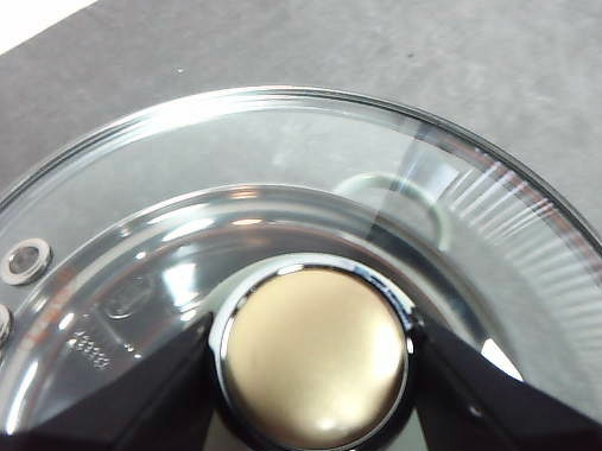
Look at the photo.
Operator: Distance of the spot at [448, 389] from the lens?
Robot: 3.8 in
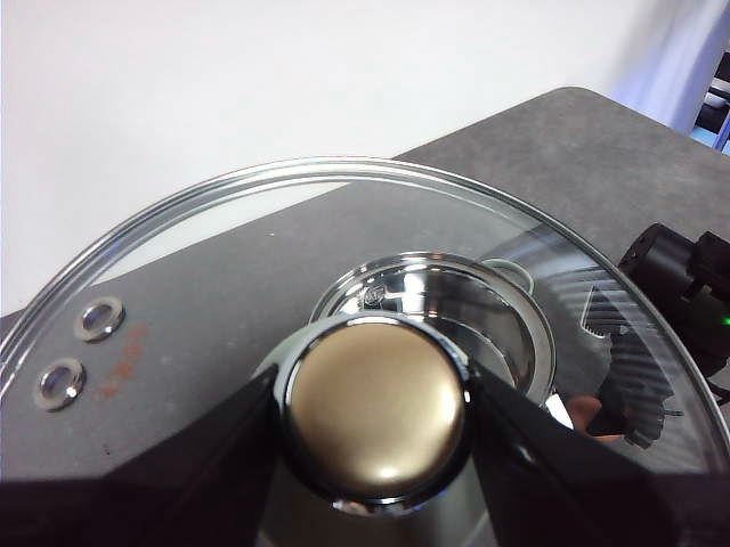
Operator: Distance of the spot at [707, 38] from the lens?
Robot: 55.0 in
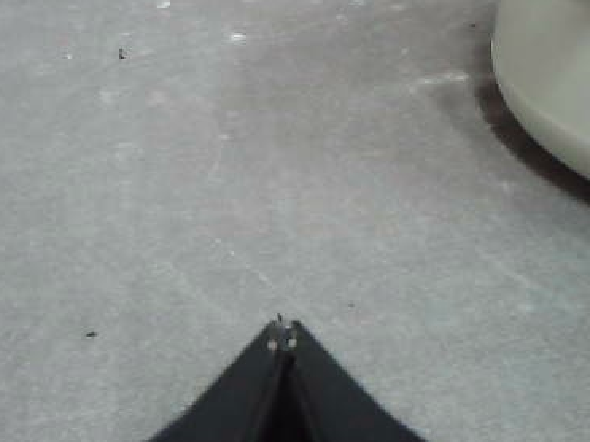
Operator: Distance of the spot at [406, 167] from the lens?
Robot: 14.0 in
